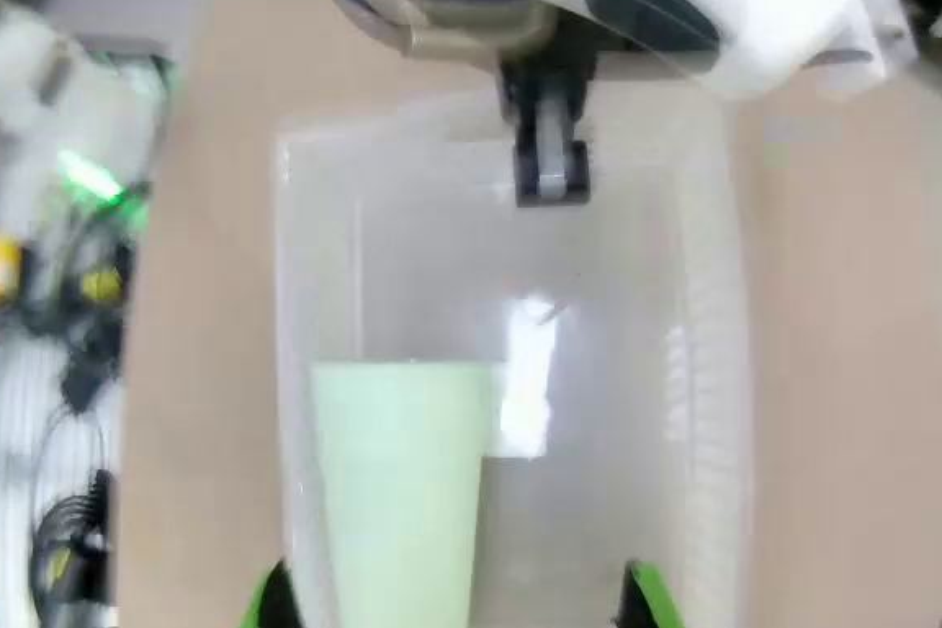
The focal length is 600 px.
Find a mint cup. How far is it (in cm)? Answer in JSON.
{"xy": [401, 427], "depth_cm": 24.4}
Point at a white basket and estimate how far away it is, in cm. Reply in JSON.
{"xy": [640, 270], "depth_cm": 33.5}
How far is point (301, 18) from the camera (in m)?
0.41
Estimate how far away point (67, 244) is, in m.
0.58
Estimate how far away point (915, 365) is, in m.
0.29
